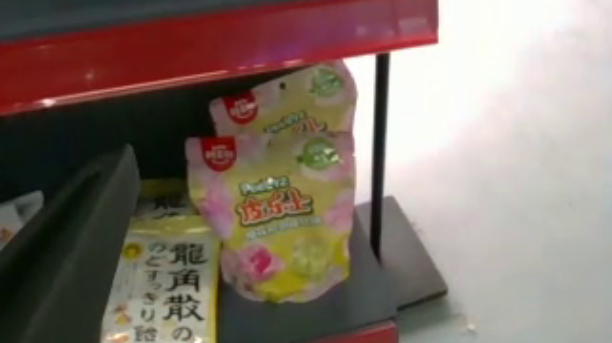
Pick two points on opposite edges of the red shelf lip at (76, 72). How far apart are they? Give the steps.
Physical span: about 4.0 cm
Edges: (71, 33), (81, 101)
Span in the image = sqrt((81 - 71)^2 + (101 - 33)^2) = 69 px
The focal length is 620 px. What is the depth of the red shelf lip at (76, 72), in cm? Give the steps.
Depth = focal length * physical span / span in the image = 620 * 4.0 / 69 = 35.9 cm
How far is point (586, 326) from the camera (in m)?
1.382
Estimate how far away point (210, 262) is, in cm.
74.6
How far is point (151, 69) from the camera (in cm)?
37.9
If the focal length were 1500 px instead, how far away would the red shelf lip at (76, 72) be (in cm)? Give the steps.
Depth = focal length * physical span / span in the image = 1500 * 4.0 / 69 = 87.0 cm
